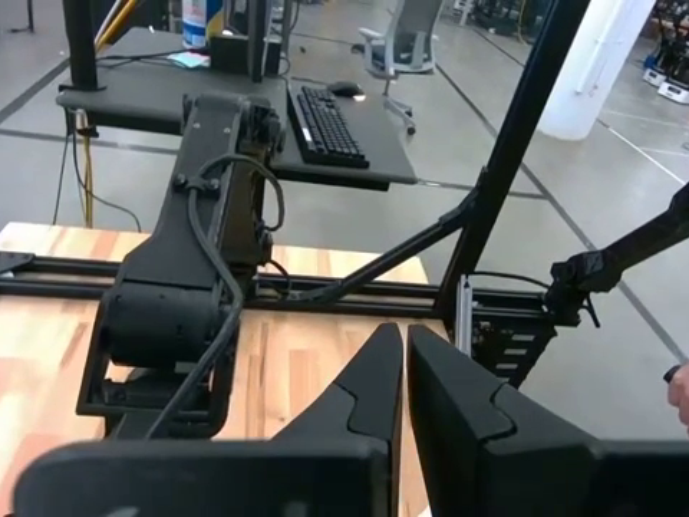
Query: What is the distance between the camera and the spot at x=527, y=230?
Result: Maybe 295.1 cm.
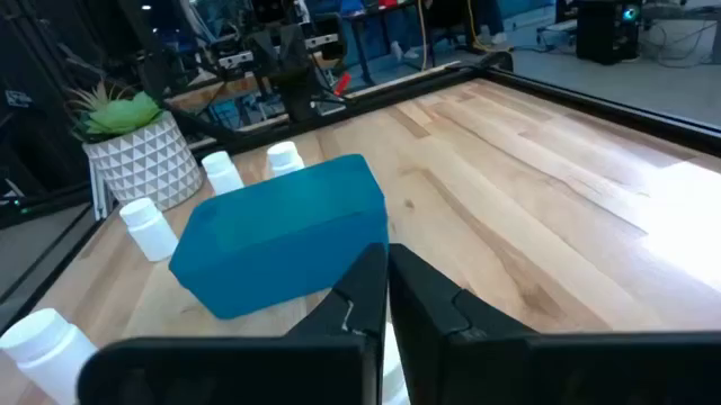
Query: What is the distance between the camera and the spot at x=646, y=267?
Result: Maybe 26.2 cm.
